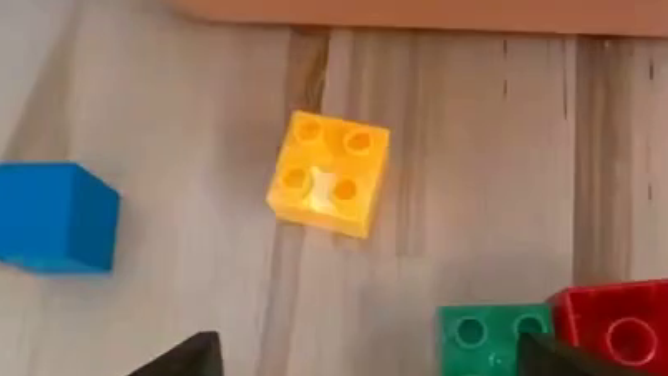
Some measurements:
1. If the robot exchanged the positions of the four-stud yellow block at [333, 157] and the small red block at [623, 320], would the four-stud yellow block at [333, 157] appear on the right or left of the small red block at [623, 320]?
right
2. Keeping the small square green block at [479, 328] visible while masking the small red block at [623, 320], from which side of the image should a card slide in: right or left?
right
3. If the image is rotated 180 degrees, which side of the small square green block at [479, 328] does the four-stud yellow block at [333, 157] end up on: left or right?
right
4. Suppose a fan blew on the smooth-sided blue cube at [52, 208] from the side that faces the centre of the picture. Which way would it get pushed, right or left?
left
